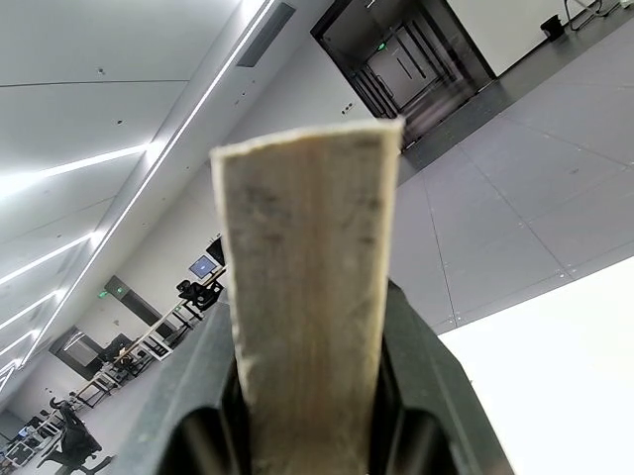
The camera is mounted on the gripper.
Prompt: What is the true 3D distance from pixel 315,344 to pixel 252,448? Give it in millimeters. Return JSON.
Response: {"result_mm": 26}

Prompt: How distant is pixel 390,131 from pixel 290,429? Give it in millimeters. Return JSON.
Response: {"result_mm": 61}

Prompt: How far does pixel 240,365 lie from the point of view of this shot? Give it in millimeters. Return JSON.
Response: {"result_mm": 60}

